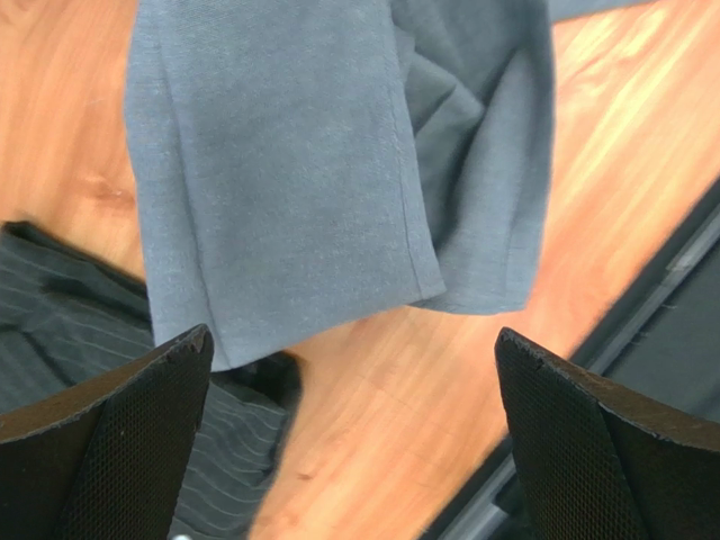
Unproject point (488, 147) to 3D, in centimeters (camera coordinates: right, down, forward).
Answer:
(6.6, -6.2, 24.9)

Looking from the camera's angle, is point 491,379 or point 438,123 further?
point 491,379

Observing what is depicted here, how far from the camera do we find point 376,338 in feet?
0.974

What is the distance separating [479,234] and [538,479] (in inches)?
6.07

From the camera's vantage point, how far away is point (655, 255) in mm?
265

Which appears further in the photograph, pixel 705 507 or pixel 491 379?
pixel 491 379

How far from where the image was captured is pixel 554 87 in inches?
9.39

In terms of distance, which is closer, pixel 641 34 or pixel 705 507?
pixel 705 507

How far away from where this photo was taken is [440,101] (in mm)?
248

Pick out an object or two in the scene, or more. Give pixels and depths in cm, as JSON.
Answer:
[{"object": "orange-brown wooden tabletop", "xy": [657, 124], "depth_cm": 24.7}]

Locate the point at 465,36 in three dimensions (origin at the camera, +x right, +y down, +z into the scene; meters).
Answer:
(0.052, -0.115, 0.239)

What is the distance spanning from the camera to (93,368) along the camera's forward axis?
29.2 cm

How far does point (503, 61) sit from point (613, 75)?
57mm

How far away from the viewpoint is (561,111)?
0.823 ft

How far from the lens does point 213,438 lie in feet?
0.944

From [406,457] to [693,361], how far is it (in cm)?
18.0

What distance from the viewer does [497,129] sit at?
248 mm

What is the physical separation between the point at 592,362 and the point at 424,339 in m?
0.099
